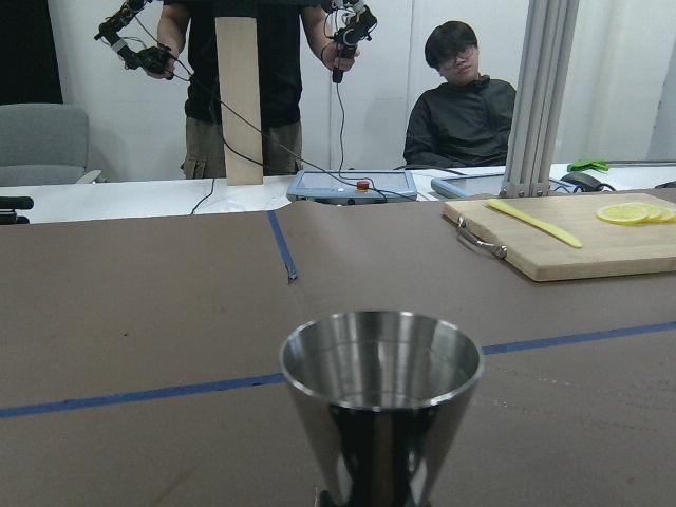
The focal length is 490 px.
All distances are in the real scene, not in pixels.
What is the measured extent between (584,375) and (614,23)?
105.75 inches

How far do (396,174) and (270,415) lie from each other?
1.027m

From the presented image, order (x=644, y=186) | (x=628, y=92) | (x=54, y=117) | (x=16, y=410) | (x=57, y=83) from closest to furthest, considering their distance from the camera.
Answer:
(x=16, y=410) < (x=644, y=186) < (x=54, y=117) < (x=57, y=83) < (x=628, y=92)

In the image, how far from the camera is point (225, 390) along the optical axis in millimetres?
324

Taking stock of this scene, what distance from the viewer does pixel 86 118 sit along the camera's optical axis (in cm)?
203.1

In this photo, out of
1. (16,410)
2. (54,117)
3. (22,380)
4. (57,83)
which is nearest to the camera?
(16,410)

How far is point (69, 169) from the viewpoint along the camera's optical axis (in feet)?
6.630

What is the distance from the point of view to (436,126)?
76.96 inches

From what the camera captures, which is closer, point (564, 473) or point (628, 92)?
point (564, 473)

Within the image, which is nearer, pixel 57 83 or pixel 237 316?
pixel 237 316

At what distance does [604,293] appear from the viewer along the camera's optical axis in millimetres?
462

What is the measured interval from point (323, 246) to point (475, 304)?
0.201m

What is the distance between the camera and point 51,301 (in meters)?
0.439

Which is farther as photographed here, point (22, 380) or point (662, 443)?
point (22, 380)

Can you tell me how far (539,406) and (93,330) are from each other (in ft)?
1.105

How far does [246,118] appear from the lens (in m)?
1.229

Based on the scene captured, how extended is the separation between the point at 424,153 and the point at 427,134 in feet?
0.284

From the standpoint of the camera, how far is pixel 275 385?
0.328 meters

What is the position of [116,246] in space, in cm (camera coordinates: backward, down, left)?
(-57.0, -1.1, 25.8)

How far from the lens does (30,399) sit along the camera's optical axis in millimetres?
313

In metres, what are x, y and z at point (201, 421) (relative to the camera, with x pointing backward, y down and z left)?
(-0.296, 0.100, 0.083)

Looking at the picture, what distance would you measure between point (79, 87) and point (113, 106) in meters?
0.160

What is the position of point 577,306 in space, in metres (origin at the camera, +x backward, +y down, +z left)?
(-0.437, 0.045, -0.212)
